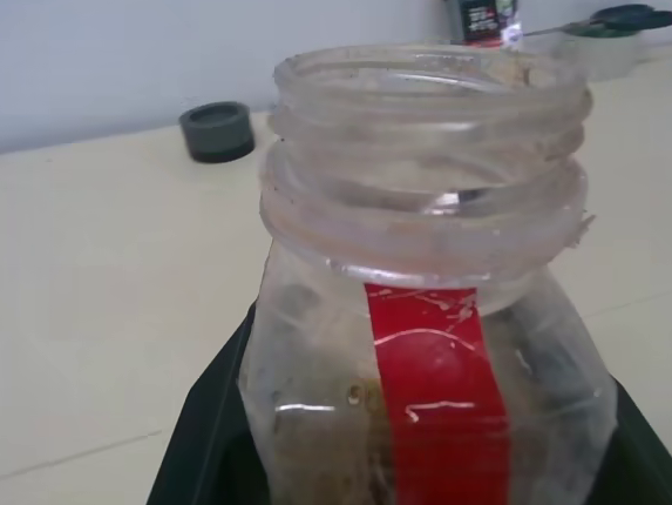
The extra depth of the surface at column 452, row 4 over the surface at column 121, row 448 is 260 millimetres.
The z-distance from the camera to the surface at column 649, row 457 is 63 millimetres.
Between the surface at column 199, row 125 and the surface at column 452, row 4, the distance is 281 millimetres.
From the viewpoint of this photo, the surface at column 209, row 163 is 422 millimetres away.
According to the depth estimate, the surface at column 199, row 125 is 412 millimetres from the camera.
